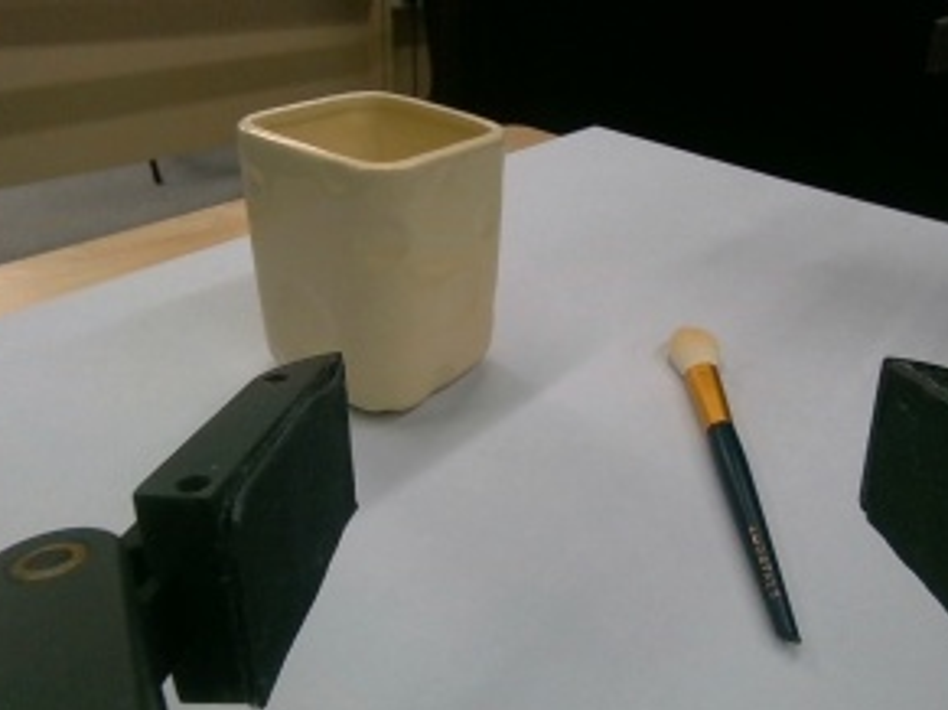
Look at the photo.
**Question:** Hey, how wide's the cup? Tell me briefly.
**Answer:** Approximately 0.098m.

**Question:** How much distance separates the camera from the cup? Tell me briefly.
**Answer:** 0.237m or so.

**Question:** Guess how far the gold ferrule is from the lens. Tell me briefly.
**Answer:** That's 0.332m.

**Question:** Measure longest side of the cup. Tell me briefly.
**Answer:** Probably 0.140m.

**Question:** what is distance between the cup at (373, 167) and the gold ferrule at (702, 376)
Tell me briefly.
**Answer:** 0.177m or so.

